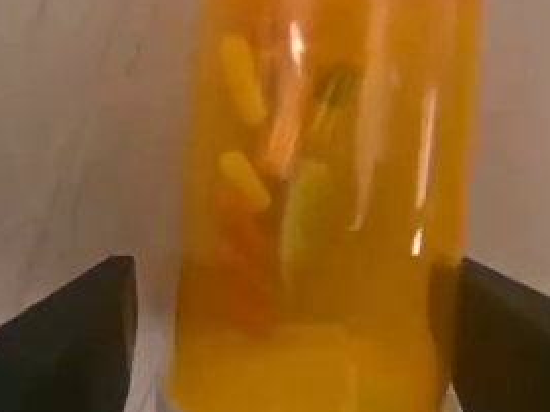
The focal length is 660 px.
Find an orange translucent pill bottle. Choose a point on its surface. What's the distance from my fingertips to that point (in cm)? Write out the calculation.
Where the fingertips would meet: pixel (277, 302), depth ≈ 10.9 cm
Orange translucent pill bottle: pixel (327, 191), depth ≈ 9.2 cm
Forward = object depth − fingertip depth = 9.2 − 10.9 = -1.7 cm
Right of the fingertips ≈ 0.5 cm
Down from the fingertips ≈ -1.8 cm
Distance = √(forward² + right² + down²) = √((-1.7)² + 0.5² + (-1.8)²) = 2.5 cm
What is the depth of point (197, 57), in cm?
10.3
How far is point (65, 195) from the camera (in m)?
0.109
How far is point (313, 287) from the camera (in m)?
0.093
